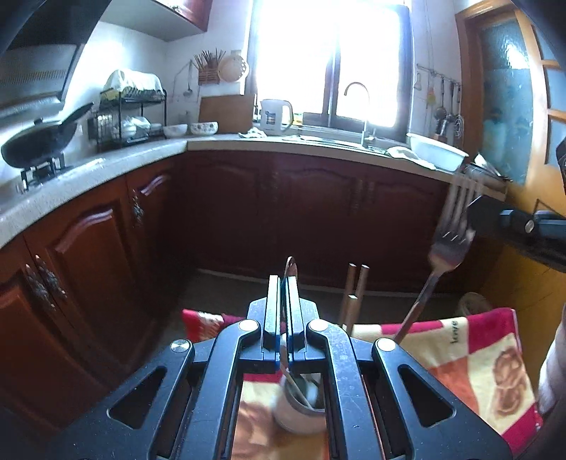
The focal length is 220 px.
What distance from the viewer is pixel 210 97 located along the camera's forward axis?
1226mm

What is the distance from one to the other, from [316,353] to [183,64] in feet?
5.812

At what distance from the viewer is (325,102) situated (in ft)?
4.076

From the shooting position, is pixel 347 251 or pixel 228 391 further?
pixel 347 251

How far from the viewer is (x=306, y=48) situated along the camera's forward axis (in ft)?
3.507

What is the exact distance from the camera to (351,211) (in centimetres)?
92.7

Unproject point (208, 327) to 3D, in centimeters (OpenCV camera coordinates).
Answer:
(-13.0, 17.3, 35.4)

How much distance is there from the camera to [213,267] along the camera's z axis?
3.896 ft

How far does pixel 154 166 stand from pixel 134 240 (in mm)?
280

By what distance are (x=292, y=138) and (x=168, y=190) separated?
0.626 m

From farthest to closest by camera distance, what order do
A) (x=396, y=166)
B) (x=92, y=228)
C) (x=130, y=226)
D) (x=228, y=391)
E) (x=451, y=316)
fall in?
(x=451, y=316) > (x=396, y=166) > (x=130, y=226) > (x=92, y=228) > (x=228, y=391)

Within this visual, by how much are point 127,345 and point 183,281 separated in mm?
505

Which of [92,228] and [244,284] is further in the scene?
[244,284]

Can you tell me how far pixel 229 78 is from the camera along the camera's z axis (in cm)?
113.9

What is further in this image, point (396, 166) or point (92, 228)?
point (396, 166)

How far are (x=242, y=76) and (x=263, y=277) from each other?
1265 millimetres

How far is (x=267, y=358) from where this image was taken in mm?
68

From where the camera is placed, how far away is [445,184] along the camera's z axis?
0.772 meters

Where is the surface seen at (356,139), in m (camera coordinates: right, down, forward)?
(0.490, -0.588, 1.250)

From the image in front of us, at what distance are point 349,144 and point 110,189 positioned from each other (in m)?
1.083

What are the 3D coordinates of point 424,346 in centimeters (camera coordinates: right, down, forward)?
(28.4, 22.5, 31.5)

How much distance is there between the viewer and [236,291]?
3.731 feet

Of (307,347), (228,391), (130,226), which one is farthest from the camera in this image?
(130,226)
